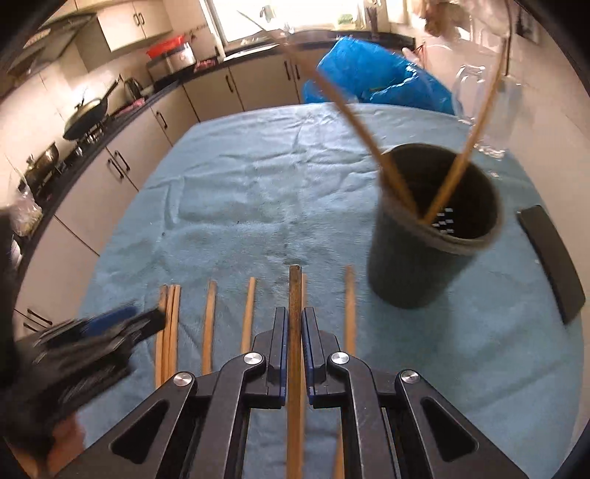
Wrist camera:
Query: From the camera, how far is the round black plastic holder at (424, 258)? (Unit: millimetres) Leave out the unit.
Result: 101
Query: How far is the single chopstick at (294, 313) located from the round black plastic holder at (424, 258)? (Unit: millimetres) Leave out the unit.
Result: 74
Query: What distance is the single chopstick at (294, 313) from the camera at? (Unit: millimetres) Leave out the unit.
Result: 117
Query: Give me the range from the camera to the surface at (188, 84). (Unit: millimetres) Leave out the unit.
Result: 1056
